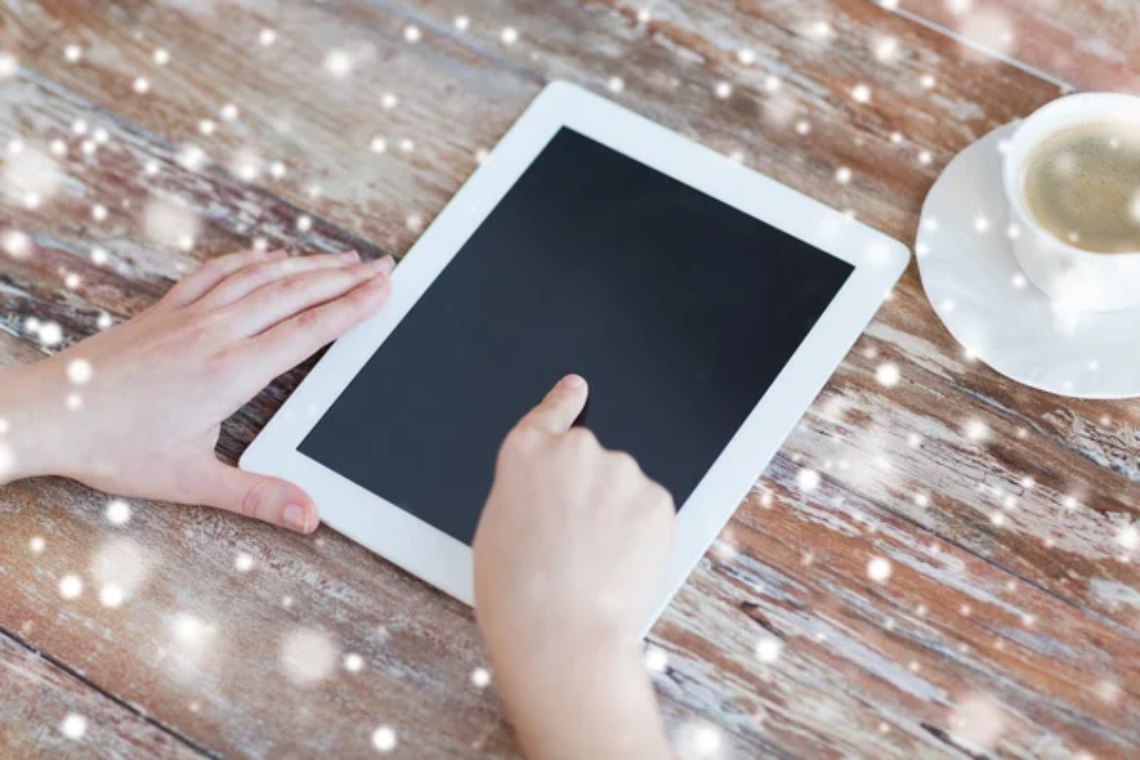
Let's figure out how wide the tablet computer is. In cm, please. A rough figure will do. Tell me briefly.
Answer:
Probably around 20cm.
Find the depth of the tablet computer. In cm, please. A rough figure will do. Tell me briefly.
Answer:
Roughly 77cm from the viewpoint.
